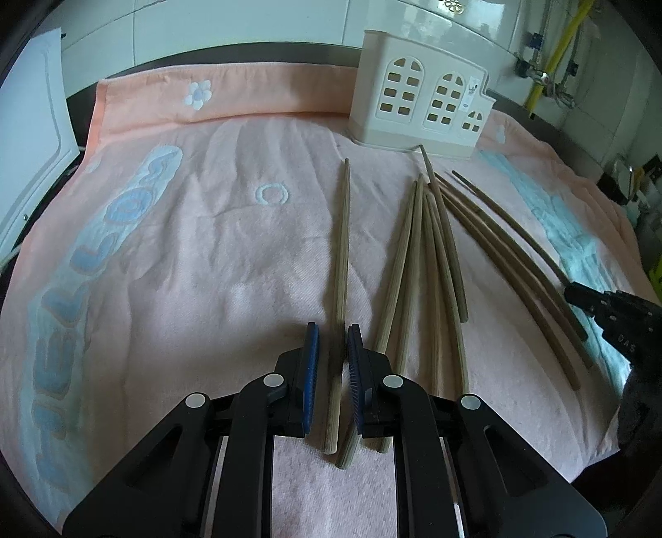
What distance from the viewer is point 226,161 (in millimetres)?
219

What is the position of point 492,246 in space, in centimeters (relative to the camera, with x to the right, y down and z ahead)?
(13.7, -1.8, 19.0)

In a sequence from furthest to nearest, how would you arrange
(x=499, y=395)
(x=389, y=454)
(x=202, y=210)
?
(x=202, y=210) > (x=499, y=395) > (x=389, y=454)

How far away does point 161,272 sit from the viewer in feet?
0.438

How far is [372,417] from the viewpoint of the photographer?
2.47 inches

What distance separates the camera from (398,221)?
0.193 m

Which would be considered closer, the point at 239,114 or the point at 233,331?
the point at 233,331

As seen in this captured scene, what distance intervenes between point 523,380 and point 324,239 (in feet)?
0.543

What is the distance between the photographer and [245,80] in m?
0.266

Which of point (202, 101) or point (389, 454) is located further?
point (202, 101)

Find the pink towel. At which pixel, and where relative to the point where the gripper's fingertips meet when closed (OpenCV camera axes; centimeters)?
(207,248), offset (-8.1, -4.7, 2.0)

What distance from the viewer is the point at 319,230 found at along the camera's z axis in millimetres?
173

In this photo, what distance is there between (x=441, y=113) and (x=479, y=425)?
1.048 ft

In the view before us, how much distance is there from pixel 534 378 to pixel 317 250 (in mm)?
174

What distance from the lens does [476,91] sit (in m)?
0.226

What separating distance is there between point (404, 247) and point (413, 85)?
0.198m

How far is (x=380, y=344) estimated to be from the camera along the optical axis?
124 millimetres

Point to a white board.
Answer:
(29,137)

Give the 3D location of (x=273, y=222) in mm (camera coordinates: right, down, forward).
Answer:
(-42, -31, 172)
